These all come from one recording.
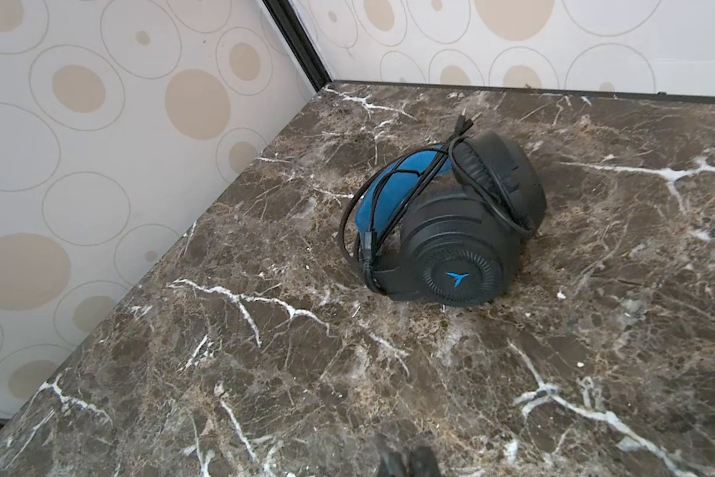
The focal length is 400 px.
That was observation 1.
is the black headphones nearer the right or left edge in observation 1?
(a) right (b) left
(a)
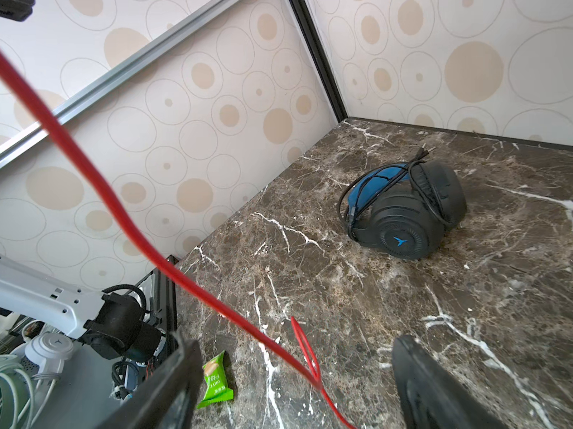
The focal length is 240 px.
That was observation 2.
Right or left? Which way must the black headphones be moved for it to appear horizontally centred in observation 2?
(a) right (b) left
(b)
